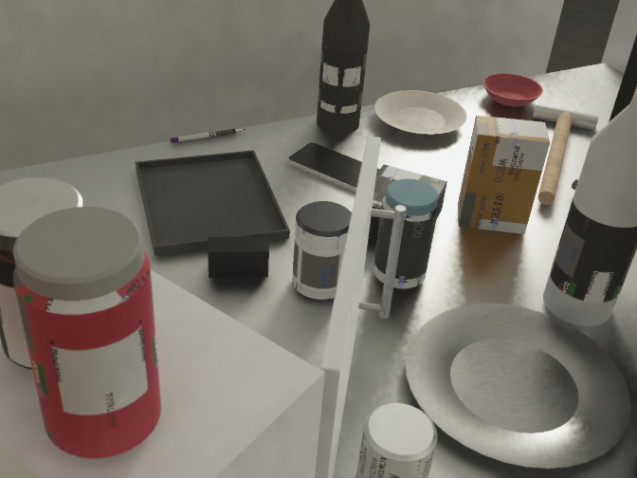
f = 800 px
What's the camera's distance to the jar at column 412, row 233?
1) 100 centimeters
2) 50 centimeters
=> 1
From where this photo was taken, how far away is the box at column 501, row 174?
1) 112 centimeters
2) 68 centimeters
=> 1
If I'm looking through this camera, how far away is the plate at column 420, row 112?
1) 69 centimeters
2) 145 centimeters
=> 2
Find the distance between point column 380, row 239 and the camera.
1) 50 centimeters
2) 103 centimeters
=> 2
